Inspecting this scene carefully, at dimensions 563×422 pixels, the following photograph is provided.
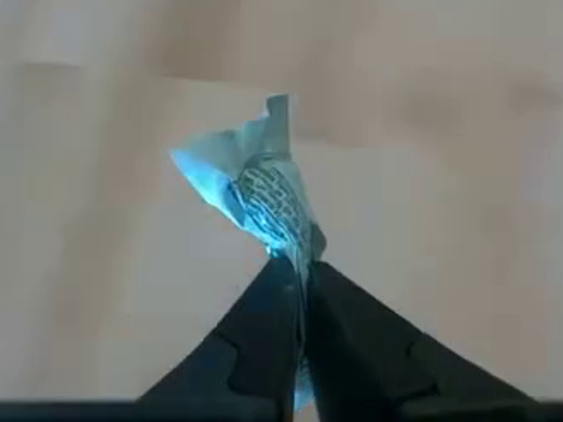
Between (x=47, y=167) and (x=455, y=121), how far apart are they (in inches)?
5.62

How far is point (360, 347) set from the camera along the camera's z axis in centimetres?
7.2

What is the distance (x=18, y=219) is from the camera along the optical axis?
0.183 metres

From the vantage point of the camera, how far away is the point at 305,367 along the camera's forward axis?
97 millimetres

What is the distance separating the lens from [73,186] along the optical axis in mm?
187

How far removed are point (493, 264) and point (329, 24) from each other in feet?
0.344

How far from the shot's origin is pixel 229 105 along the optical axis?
0.651ft

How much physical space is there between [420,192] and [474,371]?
0.123m

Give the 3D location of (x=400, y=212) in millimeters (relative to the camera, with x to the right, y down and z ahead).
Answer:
(38, 0, 183)

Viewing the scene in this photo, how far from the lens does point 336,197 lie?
185mm

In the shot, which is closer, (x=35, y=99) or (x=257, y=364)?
(x=257, y=364)

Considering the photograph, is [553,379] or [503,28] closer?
[553,379]

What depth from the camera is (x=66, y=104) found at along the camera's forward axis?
20.0 centimetres

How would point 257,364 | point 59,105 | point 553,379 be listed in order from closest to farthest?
point 257,364 → point 553,379 → point 59,105

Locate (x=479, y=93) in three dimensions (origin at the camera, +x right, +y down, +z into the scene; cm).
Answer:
(6.9, -4.1, 19.9)

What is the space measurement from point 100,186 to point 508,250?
13.4 cm

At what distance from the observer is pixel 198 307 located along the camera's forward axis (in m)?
0.172

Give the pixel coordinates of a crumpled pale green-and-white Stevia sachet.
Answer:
(257,181)
